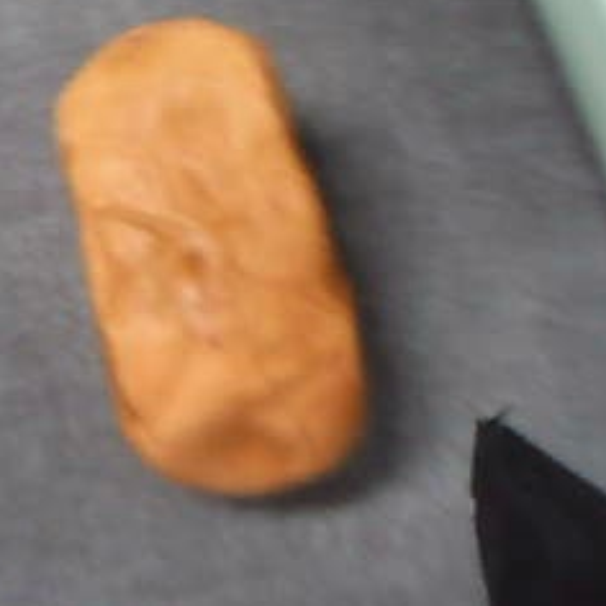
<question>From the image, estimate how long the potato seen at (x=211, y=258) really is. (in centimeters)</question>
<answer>9.3 centimeters.</answer>
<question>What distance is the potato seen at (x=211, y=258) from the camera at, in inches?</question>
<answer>8.2 inches.</answer>
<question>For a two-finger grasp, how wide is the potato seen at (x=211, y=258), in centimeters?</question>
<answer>4.6 centimeters.</answer>
